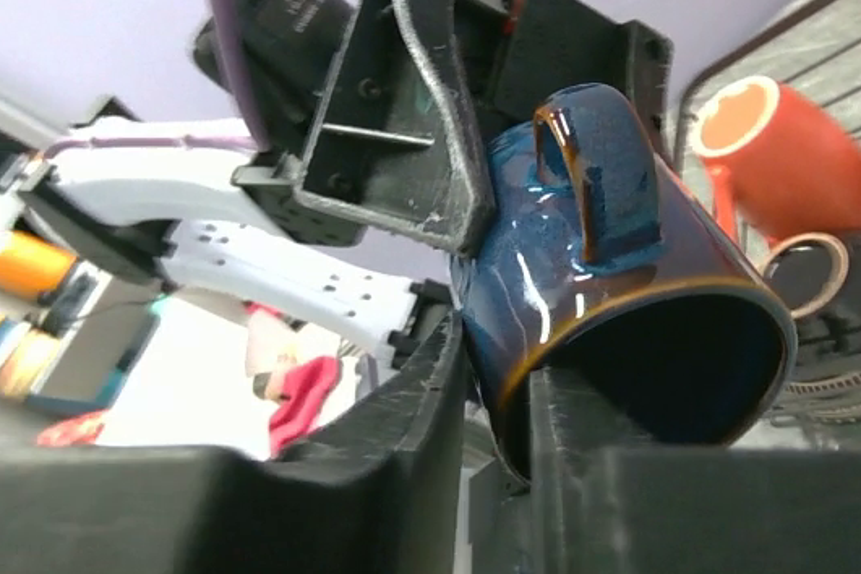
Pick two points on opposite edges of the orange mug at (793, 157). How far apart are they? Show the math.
Physical size ≈ 8.8 cm
Endpoints: (713, 186), (852, 136)
Size in the image = sqrt((852 - 713)^2 + (186 - 136)^2) = 148 px
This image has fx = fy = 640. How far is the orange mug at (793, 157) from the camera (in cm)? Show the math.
Depth = focal length * physical size / size in the image = 640 * 8.8 / 148 = 38.1 cm
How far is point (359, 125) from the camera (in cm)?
19.1
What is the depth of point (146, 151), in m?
0.396
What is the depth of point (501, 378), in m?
0.114
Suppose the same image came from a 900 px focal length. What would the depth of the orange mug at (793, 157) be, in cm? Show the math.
Depth = focal length * physical size / size in the image = 900 * 8.8 / 148 = 53.5 cm
